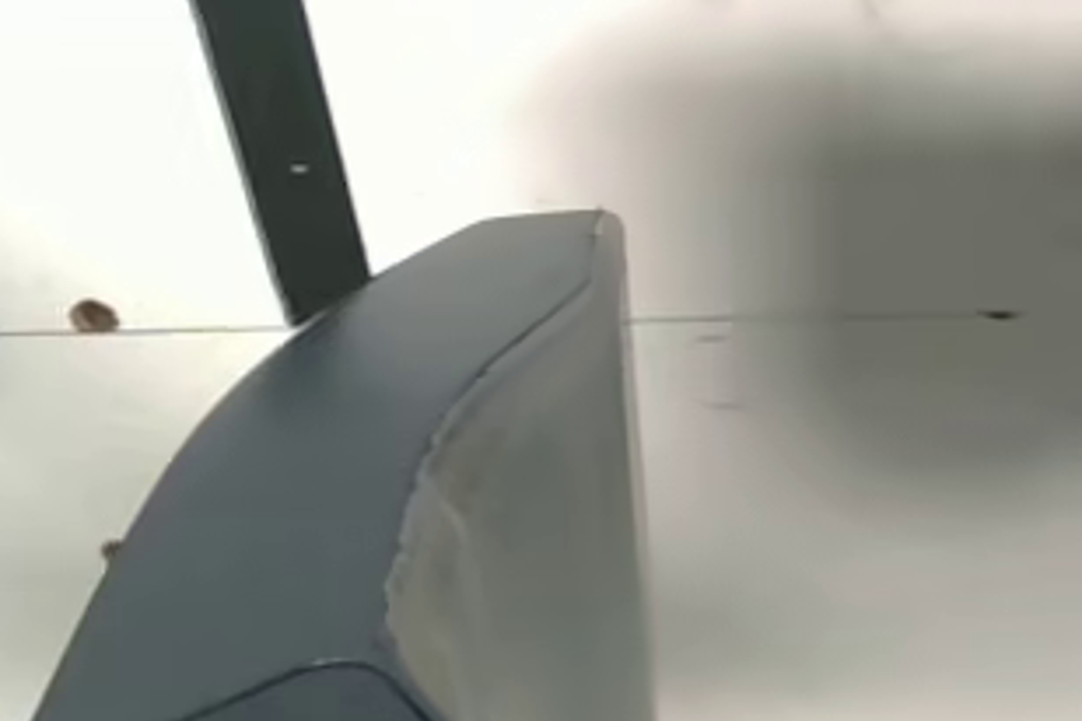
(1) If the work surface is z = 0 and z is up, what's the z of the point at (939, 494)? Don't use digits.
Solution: Zero centimetres.
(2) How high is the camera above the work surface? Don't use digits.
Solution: Twenty-one centimetres.
